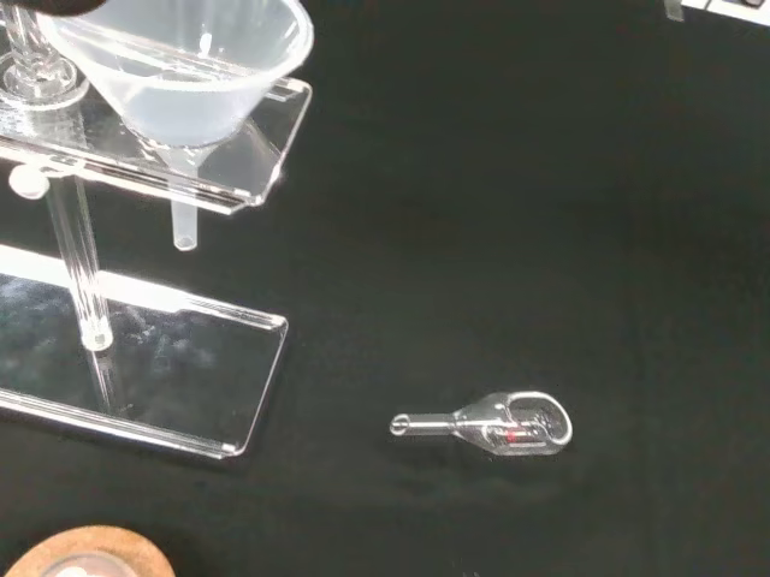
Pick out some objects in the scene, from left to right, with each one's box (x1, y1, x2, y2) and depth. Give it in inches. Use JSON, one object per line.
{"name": "clear acrylic stand", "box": [0, 6, 312, 458], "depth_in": 16.6}
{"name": "round cork ring", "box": [5, 525, 174, 577], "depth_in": 12.9}
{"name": "clear glass tube", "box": [46, 177, 113, 351], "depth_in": 13.1}
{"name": "clear glass tube", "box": [390, 392, 573, 457], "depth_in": 16.7}

